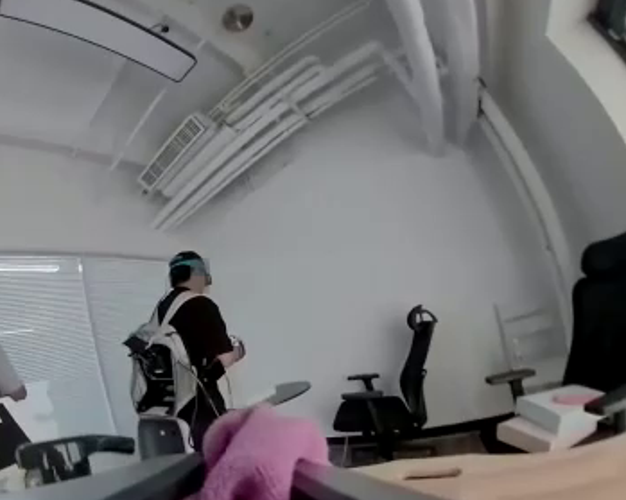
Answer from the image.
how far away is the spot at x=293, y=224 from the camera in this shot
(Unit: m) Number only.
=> 2.52
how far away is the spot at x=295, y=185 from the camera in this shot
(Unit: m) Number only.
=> 2.59
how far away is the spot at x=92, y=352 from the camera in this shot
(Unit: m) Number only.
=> 1.61
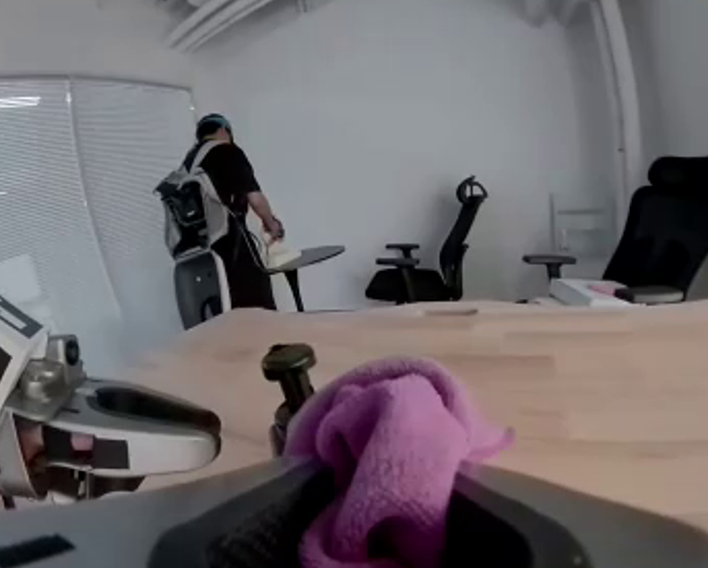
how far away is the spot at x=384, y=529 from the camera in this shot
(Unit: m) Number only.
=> 0.07
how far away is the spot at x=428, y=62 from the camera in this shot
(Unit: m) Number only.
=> 1.83
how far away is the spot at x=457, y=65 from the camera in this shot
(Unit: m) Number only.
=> 1.76
